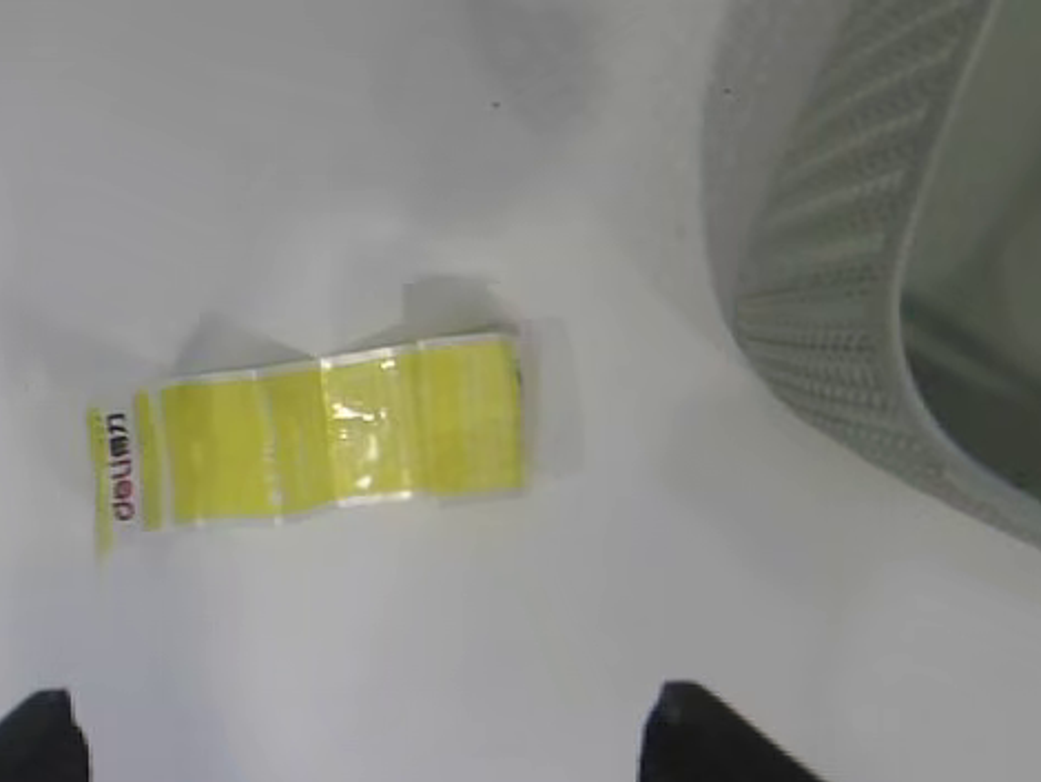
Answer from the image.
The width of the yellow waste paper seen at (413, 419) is 0.036 m.
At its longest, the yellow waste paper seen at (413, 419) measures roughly 0.099 m.
